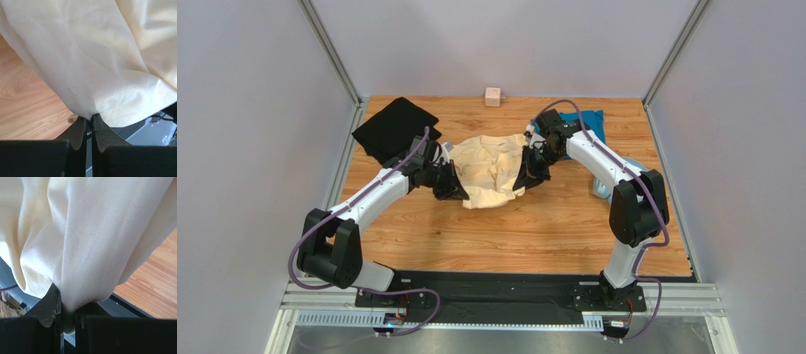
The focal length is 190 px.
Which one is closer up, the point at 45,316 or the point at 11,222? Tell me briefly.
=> That's the point at 45,316.
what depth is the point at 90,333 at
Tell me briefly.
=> About 3.4 centimetres.
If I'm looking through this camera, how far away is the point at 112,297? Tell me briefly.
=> Depth: 39.3 centimetres.
